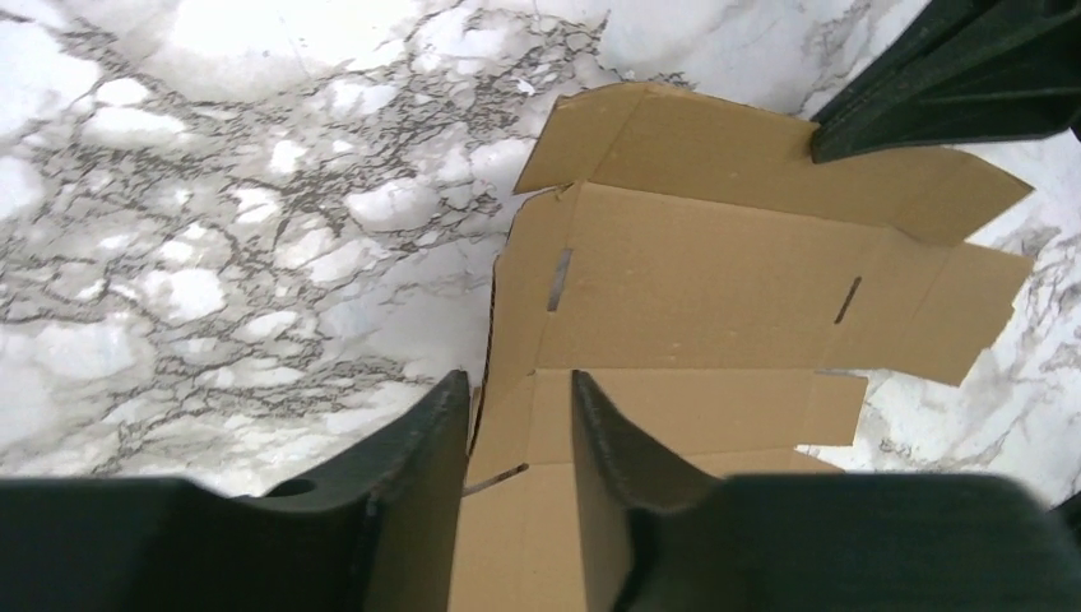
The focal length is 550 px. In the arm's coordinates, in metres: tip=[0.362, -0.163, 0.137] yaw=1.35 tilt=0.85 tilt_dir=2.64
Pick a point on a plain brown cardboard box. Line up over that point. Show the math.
Plain brown cardboard box: pixel (718, 268)
Spot straight below the gripper: (450, 336)
Error right in the picture ~ 0.116 m
Error up in the picture ~ 0.033 m
Picture right, in the arm's axes = (cos(yaw), sin(yaw)) = (cos(1.35), sin(1.35)) = (0.219, 0.976)
Picture up, in the arm's axes = (-sin(yaw), cos(yaw)) = (-0.976, 0.219)
Move = error right * picture right + error up * picture up = 0.116 * (0.219, 0.976) + 0.033 * (-0.976, 0.219) = (-0.007, 0.120) m
Goal = tip + move = (0.362, -0.163) + (-0.007, 0.120) = (0.355, -0.043) m
Distance to move = sqrt((-0.007)**2 + 0.120**2) = 0.120 m
Lined up to begin with (within 0.02 m)? 0.120 >= 0.02, so no
